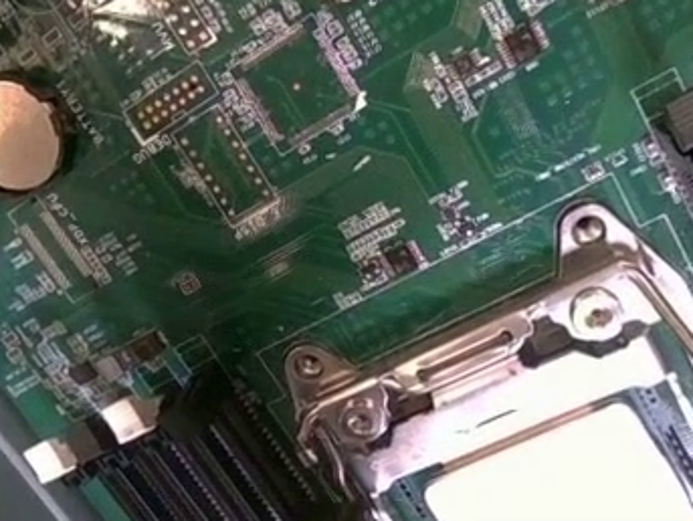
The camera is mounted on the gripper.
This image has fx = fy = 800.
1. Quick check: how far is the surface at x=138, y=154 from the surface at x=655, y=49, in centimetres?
Best guess: 8.6 centimetres.
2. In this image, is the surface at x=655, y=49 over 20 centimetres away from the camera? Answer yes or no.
no
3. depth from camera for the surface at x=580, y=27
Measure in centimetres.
I'd estimate 12.8 centimetres.
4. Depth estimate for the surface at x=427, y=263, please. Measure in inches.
I'd say 5.7 inches.
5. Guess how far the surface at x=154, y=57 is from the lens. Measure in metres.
0.135 metres, roughly.
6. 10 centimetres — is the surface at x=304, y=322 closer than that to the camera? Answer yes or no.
no
